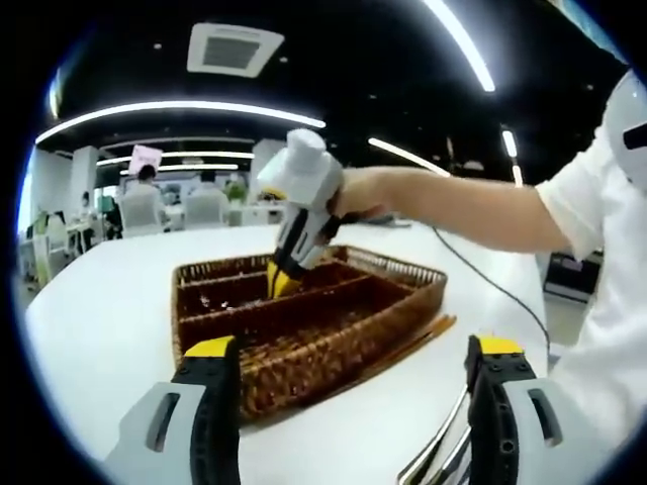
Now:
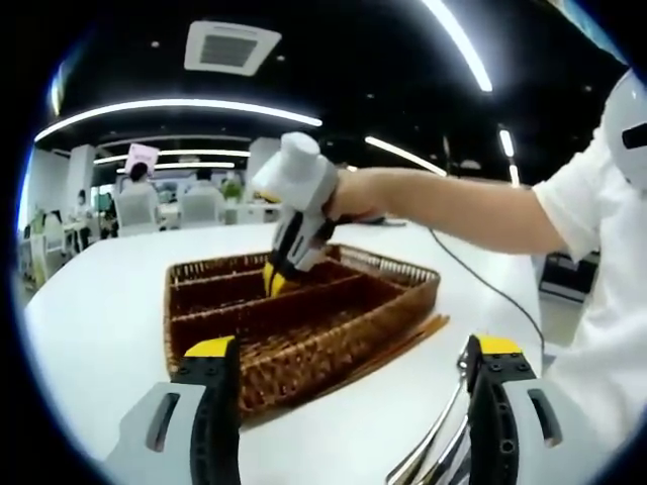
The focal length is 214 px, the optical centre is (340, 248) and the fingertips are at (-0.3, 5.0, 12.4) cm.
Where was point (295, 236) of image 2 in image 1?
[300, 234]
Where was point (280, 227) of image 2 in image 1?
[284, 226]
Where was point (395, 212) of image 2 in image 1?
[400, 210]
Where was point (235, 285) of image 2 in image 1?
[242, 286]
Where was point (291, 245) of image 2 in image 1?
[295, 242]
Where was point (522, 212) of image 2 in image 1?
[525, 211]
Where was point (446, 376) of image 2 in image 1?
[453, 376]
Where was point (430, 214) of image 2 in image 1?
[434, 212]
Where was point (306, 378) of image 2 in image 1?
[317, 378]
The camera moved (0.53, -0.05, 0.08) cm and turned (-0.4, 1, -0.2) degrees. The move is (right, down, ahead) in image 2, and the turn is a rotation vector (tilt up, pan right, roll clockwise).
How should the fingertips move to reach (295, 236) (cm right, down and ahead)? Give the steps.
Same point in image 1: (300, 234)
Lens distortion: small
Corrected for the turn = (300, 234) rotated by (0.4, -1, 0.2) degrees = (296, 232)
Parallax in y = 232 - 236 = -4 px, too small to triangulate
Estimated depth ~ 26.4 cm
Right of the camera = (x - centre x) * depth / focal length = (295 - 340) * 26.4 / 214 = -5.6 cm
Down from the camera = (y - centre y) * depth / focal length = (236 - 248) * 26.4 / 214 = -1.5 cm
From the fingertips = (right, down, depth) - fingertips = (-5.6, -1.5, 26.4) - (-0.3, 5.0, 12.4) = (-5.3, -6.5, 14.0) cm
Is that point where the fingertips would close? no
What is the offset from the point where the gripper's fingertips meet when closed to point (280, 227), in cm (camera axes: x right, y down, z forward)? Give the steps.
Same point in image 1: (284, 226)
Lens distortion: small
Corrected for the turn = (284, 226) rotated by (0.4, -1, 0.2) degrees = (280, 224)
Parallax in y = 224 - 227 = -3 px, too small to triangulate
Estimated depth ~ 27.4 cm
Right of the camera ~ -7.9 cm
Down from the camera ~ -2.7 cm
From the fingertips = (right, down, depth) - fingertips = (-7.9, -2.7, 27.4) - (-0.3, 5.0, 12.4) = (-7.6, -7.7, 15.0) cm
Is that point where the fingertips would close? no
